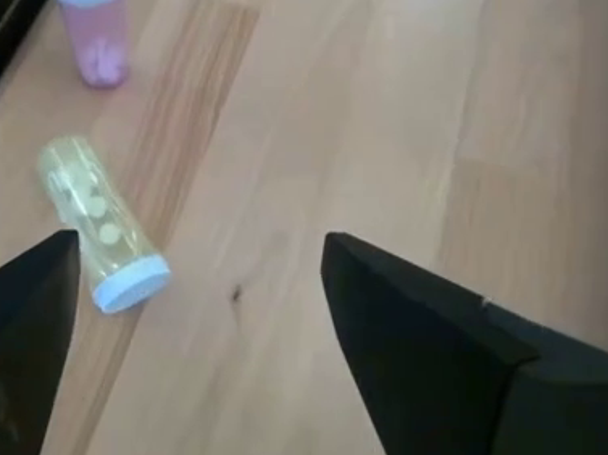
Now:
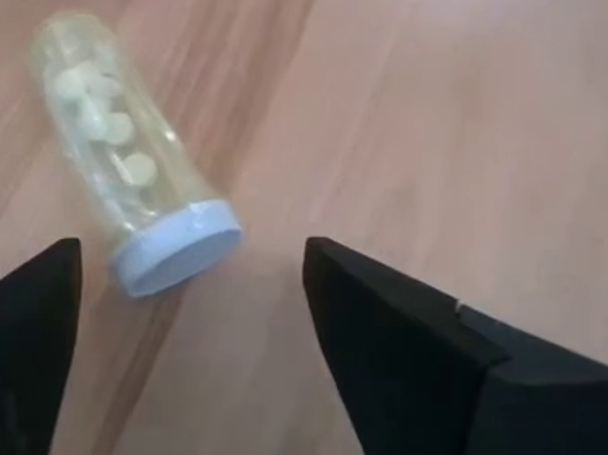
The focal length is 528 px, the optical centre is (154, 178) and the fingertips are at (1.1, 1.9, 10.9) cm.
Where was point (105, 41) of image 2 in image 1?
[85, 149]
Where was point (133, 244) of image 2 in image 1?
[105, 284]
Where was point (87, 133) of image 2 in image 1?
[75, 211]
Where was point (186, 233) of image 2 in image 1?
[137, 276]
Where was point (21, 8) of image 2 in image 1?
[27, 122]
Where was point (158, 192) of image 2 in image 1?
[120, 250]
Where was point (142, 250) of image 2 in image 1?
[110, 287]
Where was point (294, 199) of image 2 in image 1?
[206, 250]
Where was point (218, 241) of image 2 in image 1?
[157, 279]
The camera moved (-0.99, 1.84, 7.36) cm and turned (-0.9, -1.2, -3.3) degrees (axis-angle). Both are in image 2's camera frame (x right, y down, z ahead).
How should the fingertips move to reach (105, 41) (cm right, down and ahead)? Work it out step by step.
Same point in image 1: (85, 149)
Lens distortion: small
Corrected for the turn = (85, 149) rotated by (0.9, 1.2, 3.3) degrees = (98, 137)
Shift in y = 137 - 41 = 96 px
Pixels from centre = 137 - 178 = -41 px
Depth = (focal length × move down - pixels from centre × move ahead) / shift = (528 × 1.84 - (-41) × 7.36) / 96 = (971.52 - (-301.76)) / 96 = 1273.28 / 96 = 13.3 cm
Right of the camera = (x - centre x) × depth / focal length = (105 - 154) × 13.3 / 528 = -1.2 cm
Down from the camera = (y - centre y) × depth / focal length = (41 - 178) × 13.3 / 528 = -3.5 cm
From the fingertips = (right, down, depth) - fingertips = (-1.2, -3.5, 13.3) - (1.1, 1.9, 10.9) = (-2.3, -5.4, 2.4) cm
Between the fingers? no
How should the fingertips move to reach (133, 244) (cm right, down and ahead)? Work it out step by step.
Same point in image 1: (105, 284)
Lens distortion: small
Corrected for the turn = (105, 284) rotated by (0.9, 1.2, 3.3) degrees = (111, 273)
Shift in y = 273 - 244 = 29 px
Pixels from centre = 273 - 178 = 95 px
Depth = (focal length × move down - pixels from centre × move ahead) / shift = (528 × 1.84 - 95 × 7.36) / 29 = (971.52 - 699.2) / 29 = 272.32 / 29 = 9.4 cm
Right of the camera = (x - centre x) × depth / focal length = (133 - 154) × 9.4 / 528 = -0.4 cm
Down from the camera = (y - centre y) × depth / focal length = (244 - 178) × 9.4 / 528 = 1.2 cm
From the fingertips = (right, down, depth) - fingertips = (-0.4, 1.2, 9.4) - (1.1, 1.9, 10.9) = (-1.5, -0.7, -1.5) cm
Between the fingers? maybe
